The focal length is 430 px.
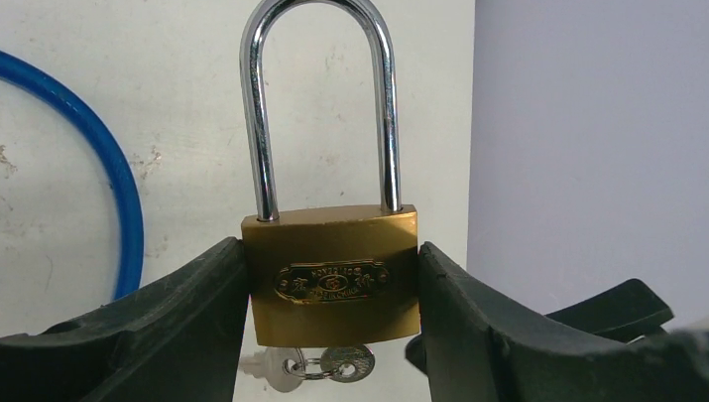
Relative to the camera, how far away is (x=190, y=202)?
291 millimetres

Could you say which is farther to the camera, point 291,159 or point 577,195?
point 577,195

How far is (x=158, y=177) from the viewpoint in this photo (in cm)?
27.1

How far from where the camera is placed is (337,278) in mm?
132

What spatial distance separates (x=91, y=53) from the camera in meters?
0.237

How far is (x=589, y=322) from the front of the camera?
202 millimetres

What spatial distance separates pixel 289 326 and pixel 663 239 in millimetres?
608

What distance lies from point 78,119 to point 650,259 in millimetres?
656

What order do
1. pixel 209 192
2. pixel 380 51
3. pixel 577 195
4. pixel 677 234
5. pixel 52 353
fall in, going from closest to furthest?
pixel 52 353 → pixel 380 51 → pixel 209 192 → pixel 677 234 → pixel 577 195

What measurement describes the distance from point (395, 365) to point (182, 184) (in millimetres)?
350

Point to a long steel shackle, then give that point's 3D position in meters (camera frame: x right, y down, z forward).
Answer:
(390,116), at (0.011, -0.026, 0.132)

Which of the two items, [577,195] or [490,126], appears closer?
[577,195]

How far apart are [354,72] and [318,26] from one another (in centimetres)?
6.2

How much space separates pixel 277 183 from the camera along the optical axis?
353mm

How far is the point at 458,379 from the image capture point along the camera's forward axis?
3.33 inches

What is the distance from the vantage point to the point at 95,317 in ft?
0.265

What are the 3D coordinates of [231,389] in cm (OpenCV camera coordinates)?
(-3.5, 5.3, 11.9)

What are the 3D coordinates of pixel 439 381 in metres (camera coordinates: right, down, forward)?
(0.020, 0.043, 0.103)
